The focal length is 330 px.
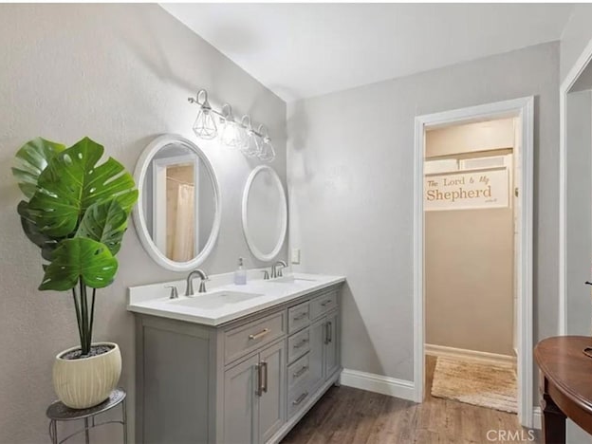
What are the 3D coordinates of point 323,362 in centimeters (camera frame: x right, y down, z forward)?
(20, 104, 245)

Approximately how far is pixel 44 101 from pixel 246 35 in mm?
1257

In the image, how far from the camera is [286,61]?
2419 millimetres

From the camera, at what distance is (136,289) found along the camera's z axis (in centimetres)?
168

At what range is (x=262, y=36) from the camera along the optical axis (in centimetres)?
213

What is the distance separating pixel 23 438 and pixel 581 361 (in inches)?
82.2

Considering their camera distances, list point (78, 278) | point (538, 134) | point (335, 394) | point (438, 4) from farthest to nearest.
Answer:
point (335, 394) > point (538, 134) > point (438, 4) > point (78, 278)

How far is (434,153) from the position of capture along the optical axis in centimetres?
355

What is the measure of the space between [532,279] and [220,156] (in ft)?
7.32

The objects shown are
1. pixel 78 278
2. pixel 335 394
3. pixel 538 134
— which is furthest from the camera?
pixel 335 394

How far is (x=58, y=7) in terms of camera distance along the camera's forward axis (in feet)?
4.66

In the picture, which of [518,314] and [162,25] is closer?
[162,25]

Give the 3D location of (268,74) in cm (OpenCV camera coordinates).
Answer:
(-22, -117, 262)

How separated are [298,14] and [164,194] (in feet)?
4.25

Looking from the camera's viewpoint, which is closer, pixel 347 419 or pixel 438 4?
pixel 438 4

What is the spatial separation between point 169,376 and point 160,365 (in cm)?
7

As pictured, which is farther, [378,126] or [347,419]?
[378,126]

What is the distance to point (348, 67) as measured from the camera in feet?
8.23

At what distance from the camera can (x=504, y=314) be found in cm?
318

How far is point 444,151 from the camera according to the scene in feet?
11.5

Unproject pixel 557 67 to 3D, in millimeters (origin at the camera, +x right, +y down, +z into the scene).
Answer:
(1684, -994, 2145)

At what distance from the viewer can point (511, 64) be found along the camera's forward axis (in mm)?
2266

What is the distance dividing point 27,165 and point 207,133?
1.04m
